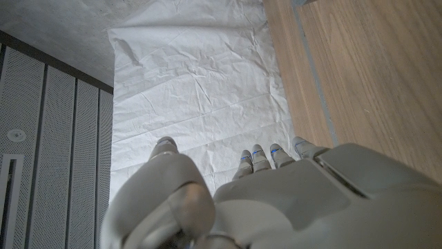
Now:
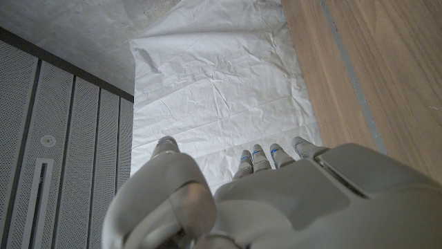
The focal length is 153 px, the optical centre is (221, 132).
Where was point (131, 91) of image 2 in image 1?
[111, 83]
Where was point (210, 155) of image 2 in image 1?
[192, 150]
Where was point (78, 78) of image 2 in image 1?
[50, 67]
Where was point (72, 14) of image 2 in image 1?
out of view
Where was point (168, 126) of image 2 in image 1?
[150, 120]
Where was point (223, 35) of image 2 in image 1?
[206, 30]
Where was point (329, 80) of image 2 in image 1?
[300, 81]
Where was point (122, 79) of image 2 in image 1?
[101, 70]
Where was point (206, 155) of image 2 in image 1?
[188, 150]
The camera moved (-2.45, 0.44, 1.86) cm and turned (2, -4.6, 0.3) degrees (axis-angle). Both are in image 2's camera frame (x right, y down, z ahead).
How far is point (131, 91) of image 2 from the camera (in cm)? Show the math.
In image 1: (111, 83)
Lens distortion: small
Corrected for the turn = (111, 83) rotated by (-2, 4.6, -0.3) degrees = (129, 92)
Parallax in x = 129 - 131 = -2 px, too small to triangulate
Depth ≈ 164.6 cm
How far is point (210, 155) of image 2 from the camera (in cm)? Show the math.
In image 1: (192, 150)
Lens distortion: small
Corrected for the turn = (192, 150) rotated by (-2, 4.6, -0.3) degrees = (205, 155)
Parallax in x = 205 - 210 = -5 px, too small to triangulate
Depth ≈ 62.6 cm
